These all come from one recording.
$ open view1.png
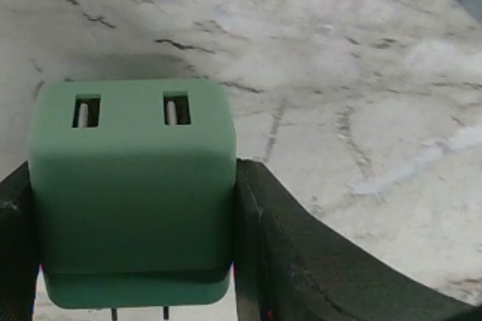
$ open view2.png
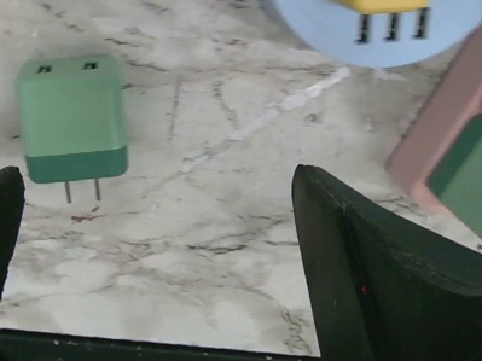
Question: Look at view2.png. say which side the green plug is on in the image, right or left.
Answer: Left.

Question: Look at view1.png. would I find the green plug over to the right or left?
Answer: Left.

